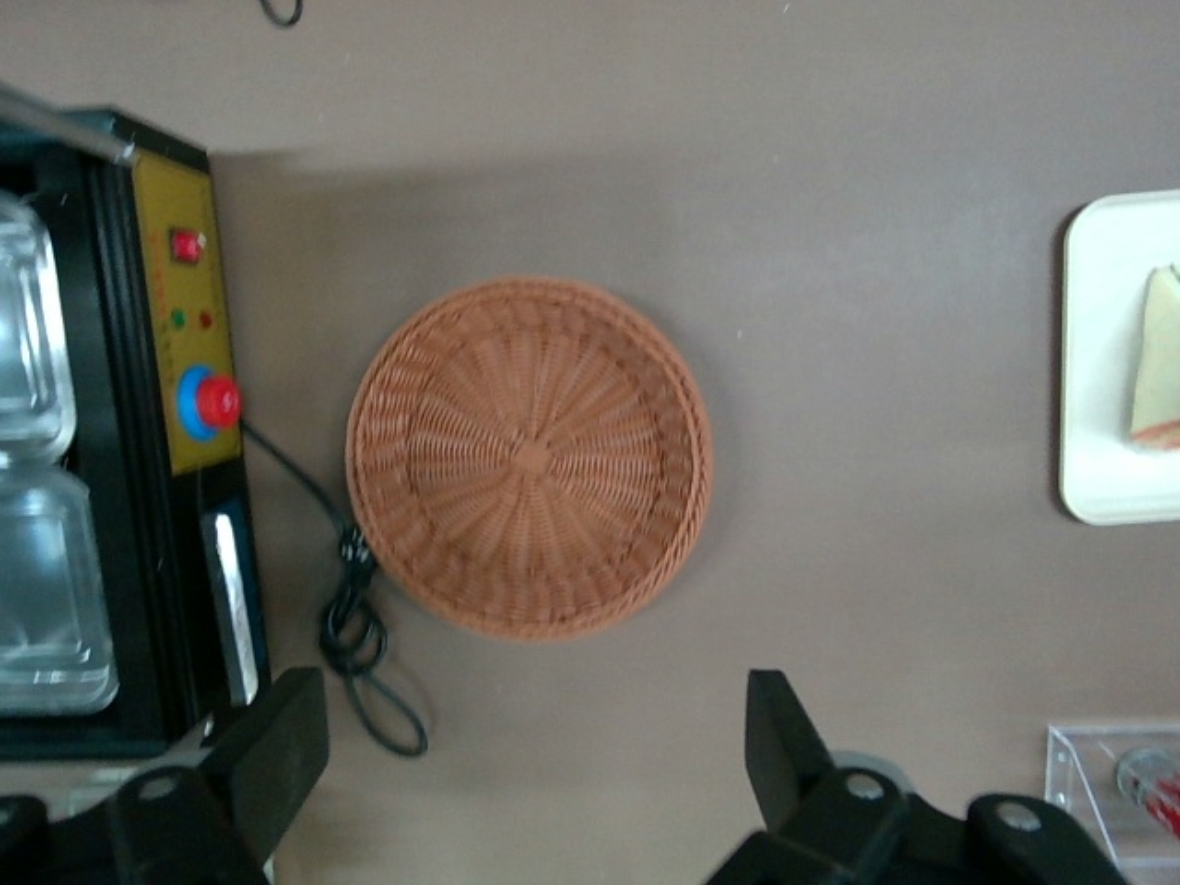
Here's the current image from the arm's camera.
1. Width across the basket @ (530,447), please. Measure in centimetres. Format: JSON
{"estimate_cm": 29.0}
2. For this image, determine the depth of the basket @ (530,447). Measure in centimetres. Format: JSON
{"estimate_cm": 60.5}
